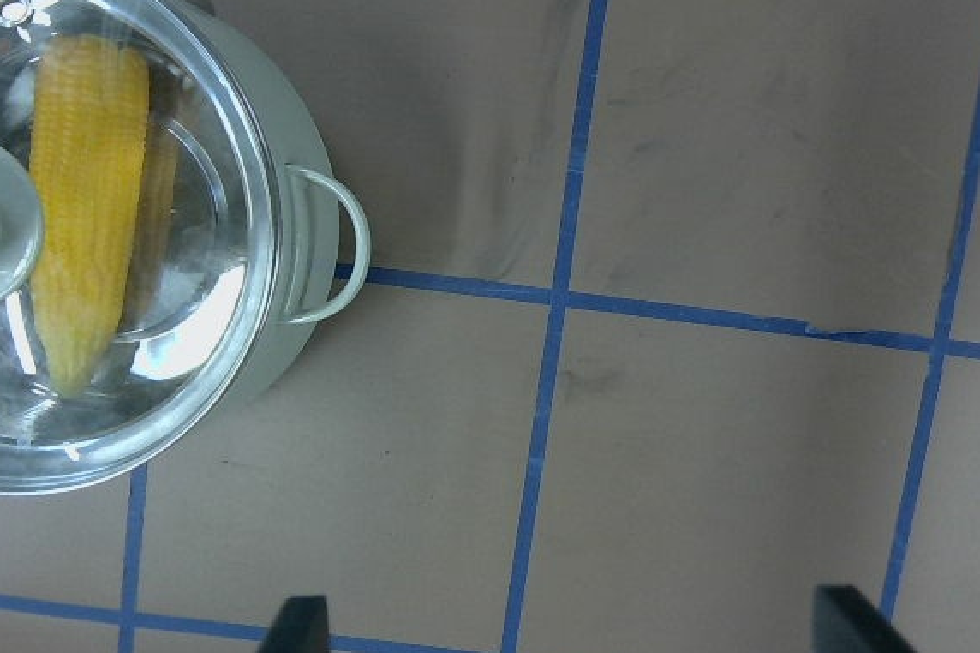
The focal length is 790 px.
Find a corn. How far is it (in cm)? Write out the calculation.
Position in the image: (93, 81)
Opposite edges: (65, 395), (97, 36)
Size in pixels = sqrt((97 - 65)^2 + (395 - 36)^2) = 360 px
Physical size ≈ 16.7 cm
Depth = focal length * physical size / size in pixels = 790 * 16.7 / 360 = 36.6 cm
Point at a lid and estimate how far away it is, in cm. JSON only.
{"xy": [115, 209], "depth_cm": 37.7}
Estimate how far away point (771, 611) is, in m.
0.505
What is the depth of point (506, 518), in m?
0.496
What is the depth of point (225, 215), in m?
0.367
